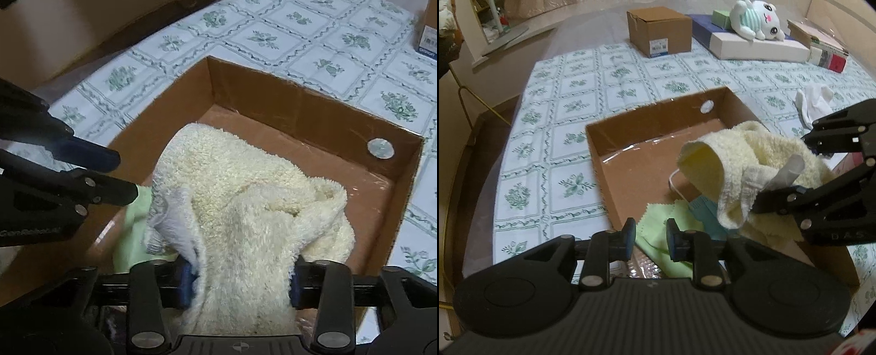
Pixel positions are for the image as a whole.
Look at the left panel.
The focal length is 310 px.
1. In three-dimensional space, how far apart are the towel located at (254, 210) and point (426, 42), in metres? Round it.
0.43 metres
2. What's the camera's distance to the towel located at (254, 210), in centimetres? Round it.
11 centimetres
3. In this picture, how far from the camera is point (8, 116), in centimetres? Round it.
15 centimetres
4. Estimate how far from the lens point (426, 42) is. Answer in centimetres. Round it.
35 centimetres
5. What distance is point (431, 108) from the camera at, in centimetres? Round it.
31 centimetres
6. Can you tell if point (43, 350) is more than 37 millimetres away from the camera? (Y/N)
Y
